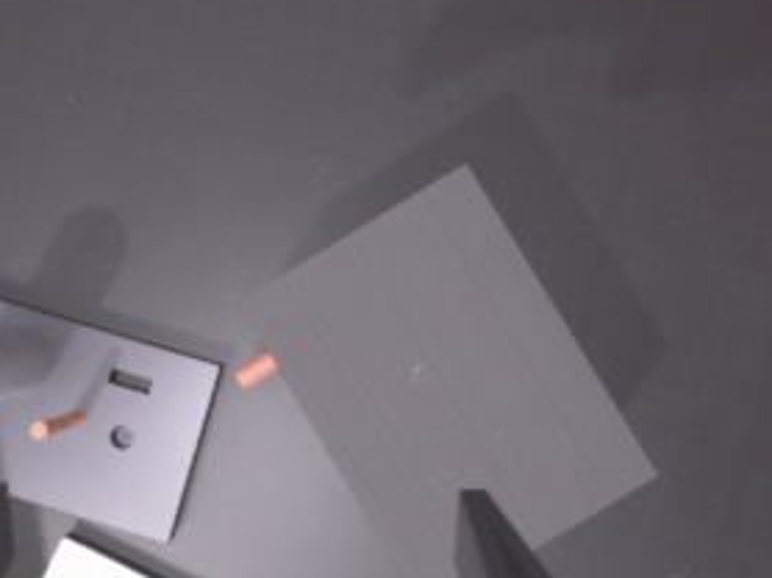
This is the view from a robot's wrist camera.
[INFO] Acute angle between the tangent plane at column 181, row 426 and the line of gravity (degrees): 90°
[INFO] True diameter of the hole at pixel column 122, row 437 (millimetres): 9 mm
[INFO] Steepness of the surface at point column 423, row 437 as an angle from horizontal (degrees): 0°
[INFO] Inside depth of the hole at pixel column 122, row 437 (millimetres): 9 mm
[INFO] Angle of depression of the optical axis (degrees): 86°
